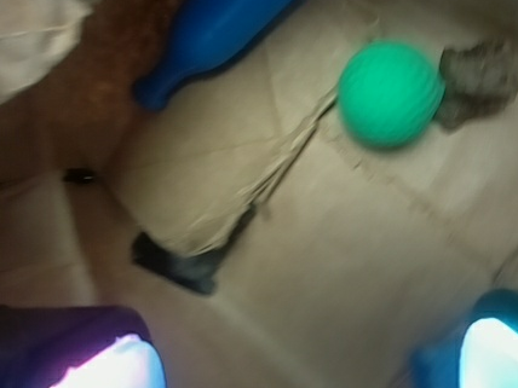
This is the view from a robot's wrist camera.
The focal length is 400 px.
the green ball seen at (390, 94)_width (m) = 0.039
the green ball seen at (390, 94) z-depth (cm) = 14.2
